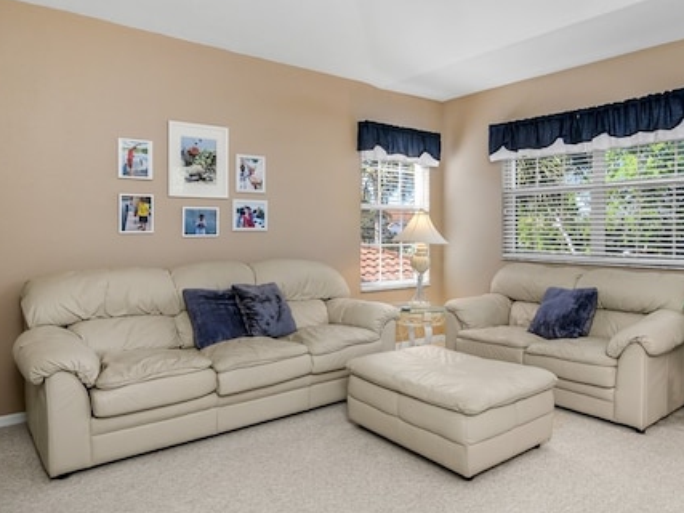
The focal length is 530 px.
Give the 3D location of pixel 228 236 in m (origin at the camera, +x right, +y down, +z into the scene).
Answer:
(-0.92, -0.17, 4.44)

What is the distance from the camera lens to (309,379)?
12.0ft

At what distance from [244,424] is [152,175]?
1.95 meters

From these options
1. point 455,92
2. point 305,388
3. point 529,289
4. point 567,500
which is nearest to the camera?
point 567,500

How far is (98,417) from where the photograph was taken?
9.55ft

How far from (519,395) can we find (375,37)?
2.92 m

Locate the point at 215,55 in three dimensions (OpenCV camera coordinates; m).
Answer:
(-1.01, -1.62, 4.28)

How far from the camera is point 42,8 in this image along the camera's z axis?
11.8 feet

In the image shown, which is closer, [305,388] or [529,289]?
[305,388]

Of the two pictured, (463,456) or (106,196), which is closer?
(463,456)

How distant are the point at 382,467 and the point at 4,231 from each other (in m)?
2.78

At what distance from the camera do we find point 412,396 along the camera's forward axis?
9.42ft

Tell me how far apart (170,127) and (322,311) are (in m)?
1.85

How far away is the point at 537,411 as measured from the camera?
2.85 meters

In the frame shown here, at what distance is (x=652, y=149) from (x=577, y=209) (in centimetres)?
80

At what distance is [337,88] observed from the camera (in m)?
4.94

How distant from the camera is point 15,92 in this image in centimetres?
356

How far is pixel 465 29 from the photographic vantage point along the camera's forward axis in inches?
150

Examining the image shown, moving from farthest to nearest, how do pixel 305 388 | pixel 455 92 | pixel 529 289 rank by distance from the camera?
pixel 455 92 → pixel 529 289 → pixel 305 388

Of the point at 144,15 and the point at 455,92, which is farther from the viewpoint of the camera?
the point at 455,92

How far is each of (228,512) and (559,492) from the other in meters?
1.53

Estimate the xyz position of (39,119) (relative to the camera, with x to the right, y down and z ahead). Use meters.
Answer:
(-1.98, -0.91, 3.65)

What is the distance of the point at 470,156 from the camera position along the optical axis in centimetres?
541
